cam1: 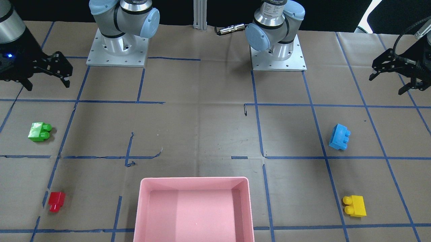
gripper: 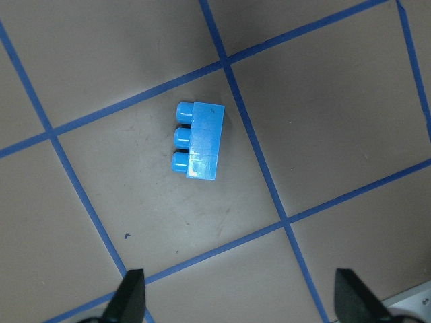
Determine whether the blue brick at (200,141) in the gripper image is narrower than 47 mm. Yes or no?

No.

